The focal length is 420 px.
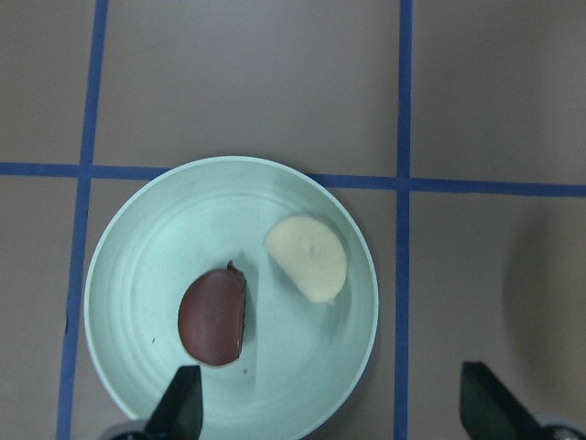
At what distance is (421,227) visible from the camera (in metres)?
0.318

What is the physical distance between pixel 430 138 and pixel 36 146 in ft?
0.983

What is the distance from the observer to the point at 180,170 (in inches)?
11.56

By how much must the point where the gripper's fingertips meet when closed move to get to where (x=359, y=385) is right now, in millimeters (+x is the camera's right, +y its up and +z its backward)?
(33, -62, -147)

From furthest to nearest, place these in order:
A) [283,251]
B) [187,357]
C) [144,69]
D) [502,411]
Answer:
[144,69] > [187,357] > [283,251] > [502,411]

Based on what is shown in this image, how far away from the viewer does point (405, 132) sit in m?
0.324

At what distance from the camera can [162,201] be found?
11.89 inches

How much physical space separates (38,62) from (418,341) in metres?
0.357

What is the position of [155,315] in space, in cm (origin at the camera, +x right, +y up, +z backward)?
(-10.2, -7.0, -30.5)

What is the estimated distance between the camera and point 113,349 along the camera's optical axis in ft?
0.954

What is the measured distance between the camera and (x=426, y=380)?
308 mm

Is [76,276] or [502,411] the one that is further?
[76,276]

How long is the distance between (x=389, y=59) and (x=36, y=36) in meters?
0.275

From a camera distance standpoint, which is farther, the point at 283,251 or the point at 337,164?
the point at 337,164

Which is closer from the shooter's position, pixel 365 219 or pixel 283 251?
pixel 283 251

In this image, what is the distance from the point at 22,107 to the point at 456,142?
33.2 centimetres

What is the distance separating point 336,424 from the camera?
30.4 cm

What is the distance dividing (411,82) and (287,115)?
3.93 inches

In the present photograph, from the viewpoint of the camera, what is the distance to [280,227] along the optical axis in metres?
0.280

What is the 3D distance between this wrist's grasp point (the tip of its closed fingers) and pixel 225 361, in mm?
127

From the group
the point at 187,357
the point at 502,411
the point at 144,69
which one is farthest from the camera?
the point at 144,69

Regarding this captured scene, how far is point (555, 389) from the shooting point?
309mm

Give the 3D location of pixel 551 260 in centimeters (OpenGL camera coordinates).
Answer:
(19.1, -3.1, -31.8)

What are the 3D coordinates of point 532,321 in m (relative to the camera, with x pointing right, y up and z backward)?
(0.174, -0.076, -0.313)

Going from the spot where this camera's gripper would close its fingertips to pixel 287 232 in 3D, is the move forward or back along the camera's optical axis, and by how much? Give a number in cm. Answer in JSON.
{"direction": "forward", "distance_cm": 11.8}

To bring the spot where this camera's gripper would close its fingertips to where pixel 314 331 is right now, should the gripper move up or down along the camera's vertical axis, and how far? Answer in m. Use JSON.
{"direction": "down", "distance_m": 0.023}

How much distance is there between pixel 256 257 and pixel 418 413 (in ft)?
0.535
